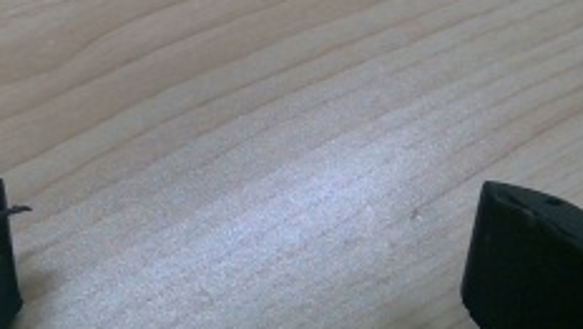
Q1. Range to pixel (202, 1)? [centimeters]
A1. 14.2

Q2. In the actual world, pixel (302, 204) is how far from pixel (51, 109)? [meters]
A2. 0.060

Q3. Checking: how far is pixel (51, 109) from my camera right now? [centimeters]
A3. 11.6

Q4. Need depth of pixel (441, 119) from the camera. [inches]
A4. 5.5

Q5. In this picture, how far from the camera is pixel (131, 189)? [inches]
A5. 4.4

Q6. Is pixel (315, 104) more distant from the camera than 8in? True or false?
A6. false

